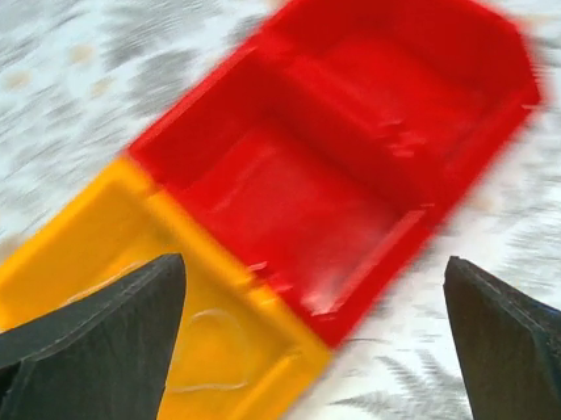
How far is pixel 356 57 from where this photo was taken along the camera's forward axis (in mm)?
425

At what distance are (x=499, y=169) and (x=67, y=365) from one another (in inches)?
14.12

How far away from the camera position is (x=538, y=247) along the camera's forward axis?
1.157ft

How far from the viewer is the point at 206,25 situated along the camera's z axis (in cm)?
45.9

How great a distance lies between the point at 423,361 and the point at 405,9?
0.860 ft

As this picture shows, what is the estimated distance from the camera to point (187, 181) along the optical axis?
0.392m

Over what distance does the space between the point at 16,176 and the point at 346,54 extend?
286mm

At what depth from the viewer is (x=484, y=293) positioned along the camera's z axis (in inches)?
4.34

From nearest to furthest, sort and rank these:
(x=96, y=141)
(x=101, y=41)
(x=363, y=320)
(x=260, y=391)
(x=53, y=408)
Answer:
1. (x=53, y=408)
2. (x=260, y=391)
3. (x=363, y=320)
4. (x=96, y=141)
5. (x=101, y=41)

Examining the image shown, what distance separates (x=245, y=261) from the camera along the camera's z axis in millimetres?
302

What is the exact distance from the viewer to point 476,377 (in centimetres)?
11.5

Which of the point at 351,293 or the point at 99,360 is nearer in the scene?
the point at 99,360

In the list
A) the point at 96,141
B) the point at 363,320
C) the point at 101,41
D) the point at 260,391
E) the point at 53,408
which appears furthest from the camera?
the point at 101,41

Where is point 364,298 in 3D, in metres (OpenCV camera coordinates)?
(0.053, 0.056, 0.321)

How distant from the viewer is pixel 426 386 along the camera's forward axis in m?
0.332

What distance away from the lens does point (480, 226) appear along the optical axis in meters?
0.364

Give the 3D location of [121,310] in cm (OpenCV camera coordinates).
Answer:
(-3.1, 2.0, 10.4)

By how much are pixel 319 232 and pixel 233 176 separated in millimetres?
81

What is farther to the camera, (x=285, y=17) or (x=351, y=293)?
(x=285, y=17)

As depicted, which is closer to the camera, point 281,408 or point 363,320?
point 281,408

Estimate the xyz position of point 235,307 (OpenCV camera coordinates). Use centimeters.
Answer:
(-3.1, 6.8, 36.4)

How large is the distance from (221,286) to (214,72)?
148 millimetres

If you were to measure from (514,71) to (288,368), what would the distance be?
256 millimetres
